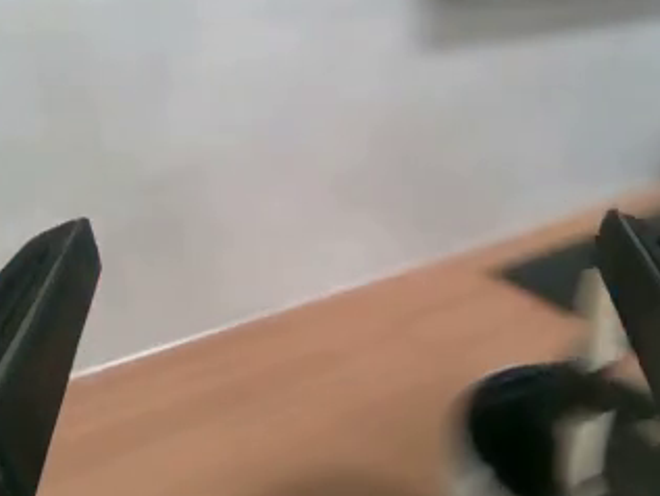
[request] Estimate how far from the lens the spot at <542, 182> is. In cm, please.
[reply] Approx. 107.8 cm.
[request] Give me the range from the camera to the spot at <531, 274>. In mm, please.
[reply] Approx. 986 mm.
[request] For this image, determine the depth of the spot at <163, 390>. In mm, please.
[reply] Approx. 705 mm.
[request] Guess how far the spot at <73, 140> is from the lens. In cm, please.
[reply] Approx. 63.5 cm.
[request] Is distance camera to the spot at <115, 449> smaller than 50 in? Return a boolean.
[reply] True
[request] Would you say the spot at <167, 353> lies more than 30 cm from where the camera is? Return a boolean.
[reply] True
